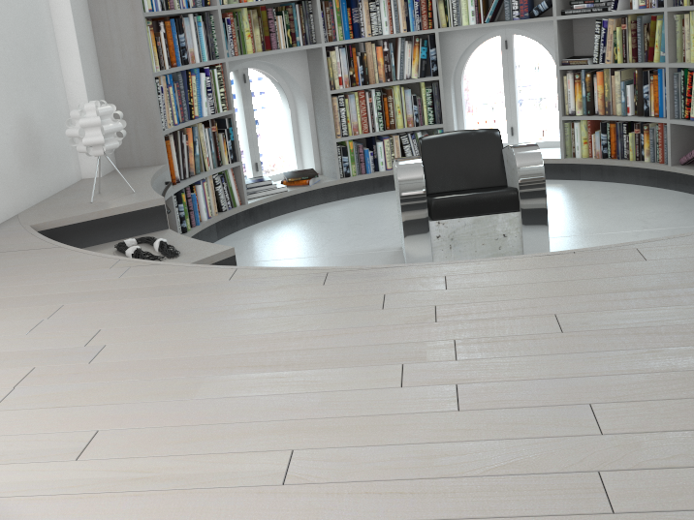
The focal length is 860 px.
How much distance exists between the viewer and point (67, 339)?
2.57 meters

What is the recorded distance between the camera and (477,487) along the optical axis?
1587 millimetres

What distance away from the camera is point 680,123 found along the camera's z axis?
5968 mm

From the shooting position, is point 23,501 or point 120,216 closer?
point 23,501

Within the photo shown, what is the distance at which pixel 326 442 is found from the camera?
1.81m

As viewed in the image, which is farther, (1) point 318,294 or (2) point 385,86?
(2) point 385,86

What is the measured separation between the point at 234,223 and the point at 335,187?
103 cm

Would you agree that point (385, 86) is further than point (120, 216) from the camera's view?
Yes

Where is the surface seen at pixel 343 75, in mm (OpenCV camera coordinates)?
(-27, -1495, 6866)

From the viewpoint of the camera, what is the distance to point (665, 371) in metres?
1.95

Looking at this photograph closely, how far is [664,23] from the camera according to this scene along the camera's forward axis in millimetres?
5882

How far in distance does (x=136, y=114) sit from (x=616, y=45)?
351 cm

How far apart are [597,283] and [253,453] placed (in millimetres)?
1228

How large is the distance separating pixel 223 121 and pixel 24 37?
188 centimetres

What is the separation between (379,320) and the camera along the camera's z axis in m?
2.44

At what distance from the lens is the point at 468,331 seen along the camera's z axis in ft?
7.51

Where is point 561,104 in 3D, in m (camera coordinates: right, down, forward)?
(1.67, -1.22, 6.70)

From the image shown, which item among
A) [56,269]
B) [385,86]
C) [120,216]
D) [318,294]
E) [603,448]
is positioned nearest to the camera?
[603,448]

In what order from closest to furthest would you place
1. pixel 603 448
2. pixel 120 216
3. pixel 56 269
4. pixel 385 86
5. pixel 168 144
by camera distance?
1. pixel 603 448
2. pixel 56 269
3. pixel 120 216
4. pixel 168 144
5. pixel 385 86

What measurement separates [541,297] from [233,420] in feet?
3.27

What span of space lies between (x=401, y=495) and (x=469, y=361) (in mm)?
585

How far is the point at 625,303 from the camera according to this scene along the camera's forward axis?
2357 mm

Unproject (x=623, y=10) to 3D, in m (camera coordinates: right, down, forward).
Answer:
(2.01, -1.81, 6.19)
